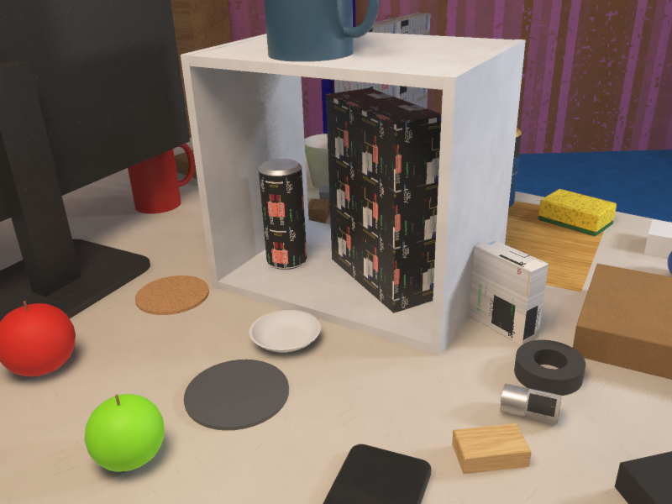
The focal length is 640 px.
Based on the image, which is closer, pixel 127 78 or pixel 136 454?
pixel 136 454

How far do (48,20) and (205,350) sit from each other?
0.425 m

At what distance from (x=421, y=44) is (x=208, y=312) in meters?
0.389

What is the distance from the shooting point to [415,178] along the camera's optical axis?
655 mm

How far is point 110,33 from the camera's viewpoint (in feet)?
2.689

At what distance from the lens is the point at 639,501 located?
18.60 inches

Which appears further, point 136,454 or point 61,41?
point 61,41

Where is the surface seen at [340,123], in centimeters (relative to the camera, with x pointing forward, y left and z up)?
(72.4, -0.5, 14.6)

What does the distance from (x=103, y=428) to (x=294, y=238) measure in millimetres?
357

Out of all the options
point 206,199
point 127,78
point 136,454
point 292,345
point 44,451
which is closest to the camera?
point 136,454

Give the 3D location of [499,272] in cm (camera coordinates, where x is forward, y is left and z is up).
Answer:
(66.7, -17.1, -2.2)

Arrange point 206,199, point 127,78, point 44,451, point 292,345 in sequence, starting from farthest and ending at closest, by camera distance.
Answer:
1. point 127,78
2. point 206,199
3. point 292,345
4. point 44,451

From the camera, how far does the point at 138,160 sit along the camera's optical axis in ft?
2.968

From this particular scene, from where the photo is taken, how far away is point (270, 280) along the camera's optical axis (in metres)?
0.792

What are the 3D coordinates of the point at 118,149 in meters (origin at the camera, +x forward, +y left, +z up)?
(0.868, 0.298, 0.139)

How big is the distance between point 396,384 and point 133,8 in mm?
602

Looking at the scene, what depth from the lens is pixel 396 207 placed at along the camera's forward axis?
659 millimetres

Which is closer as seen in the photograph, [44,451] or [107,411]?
[107,411]

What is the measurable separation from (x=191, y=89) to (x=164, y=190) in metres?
0.355

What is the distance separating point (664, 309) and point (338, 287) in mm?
358

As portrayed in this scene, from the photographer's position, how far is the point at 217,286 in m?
0.799

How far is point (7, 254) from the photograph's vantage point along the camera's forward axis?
0.908 meters

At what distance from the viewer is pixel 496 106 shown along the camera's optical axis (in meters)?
0.651
